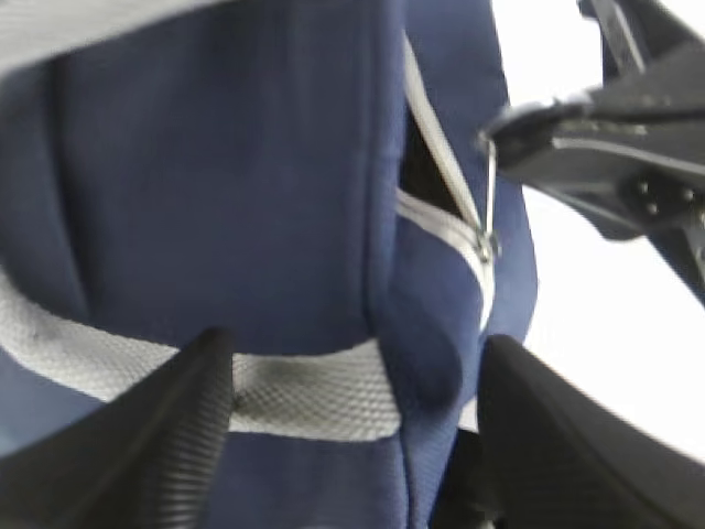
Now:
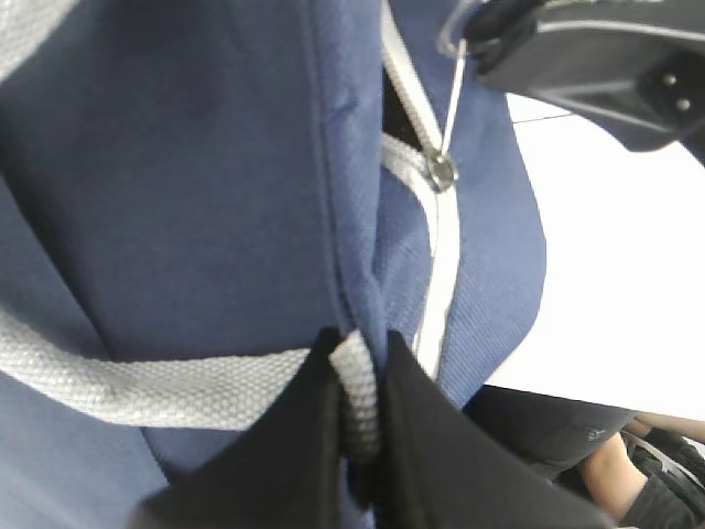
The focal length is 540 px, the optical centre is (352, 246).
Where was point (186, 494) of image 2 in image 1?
on the gripper
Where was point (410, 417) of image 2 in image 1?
on the gripper
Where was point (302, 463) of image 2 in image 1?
on the gripper
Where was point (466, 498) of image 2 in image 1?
on the gripper
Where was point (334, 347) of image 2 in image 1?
on the gripper
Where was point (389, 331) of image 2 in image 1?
moved
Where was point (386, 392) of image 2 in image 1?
on the gripper
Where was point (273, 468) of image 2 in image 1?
on the gripper
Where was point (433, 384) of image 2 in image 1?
on the gripper
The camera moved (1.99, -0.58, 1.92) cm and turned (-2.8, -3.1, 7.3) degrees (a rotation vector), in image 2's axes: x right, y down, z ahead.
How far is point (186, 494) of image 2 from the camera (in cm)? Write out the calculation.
Match in image 1: it moves with the camera, so can't triangulate
Depth ≈ 5.9 cm
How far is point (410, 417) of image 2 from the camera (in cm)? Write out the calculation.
Match in image 1: it moves with the camera, so can't triangulate
Depth ≈ 8.2 cm
